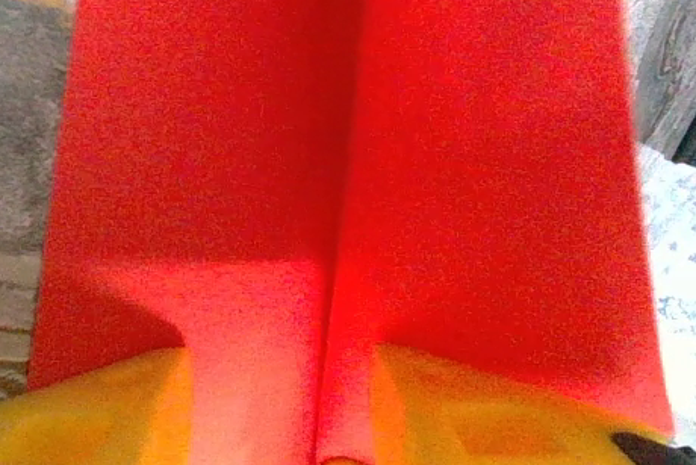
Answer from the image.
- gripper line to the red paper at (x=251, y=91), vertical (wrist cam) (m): up: 0.047
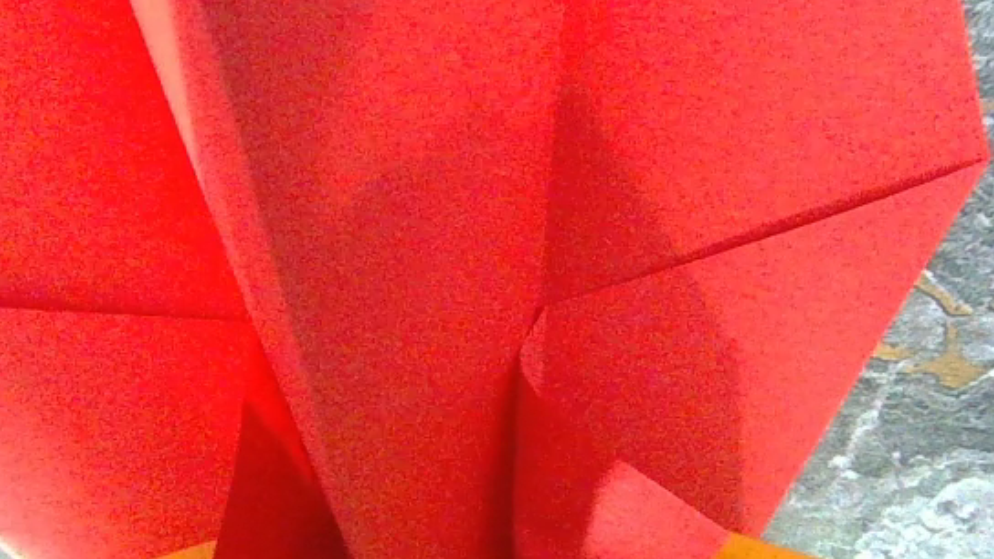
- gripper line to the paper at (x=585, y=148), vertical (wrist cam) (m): up: 0.050
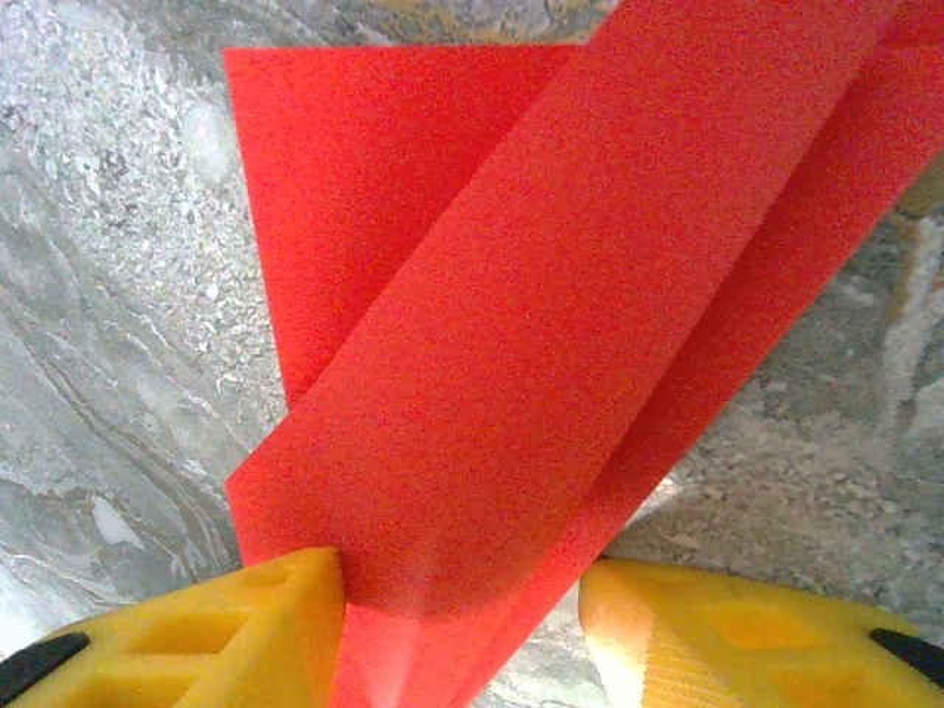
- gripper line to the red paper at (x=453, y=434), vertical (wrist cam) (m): up: 0.028
